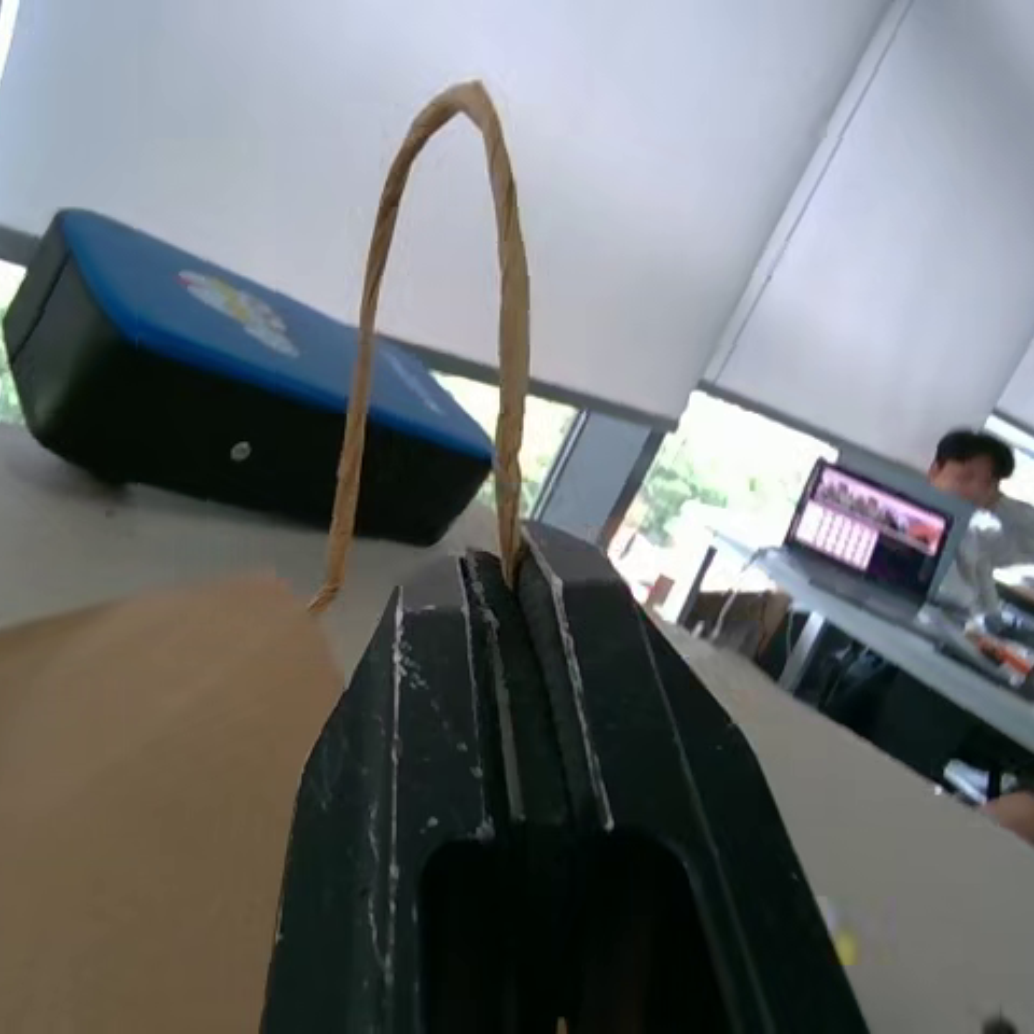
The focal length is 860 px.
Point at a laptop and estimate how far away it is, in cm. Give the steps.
Position in the image: (871, 543)
Edges: (796, 512), (940, 575)
Size in pixels = sqrt((940 - 796)^2 + (575 - 512)^2) = 157 px
True size: about 27.3 cm
Depth = focal length * true size / size in pixels = 860 * 27.3 / 157 = 149.5 cm
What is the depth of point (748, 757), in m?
0.062
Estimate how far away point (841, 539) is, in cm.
157.2
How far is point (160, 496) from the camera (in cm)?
58.8
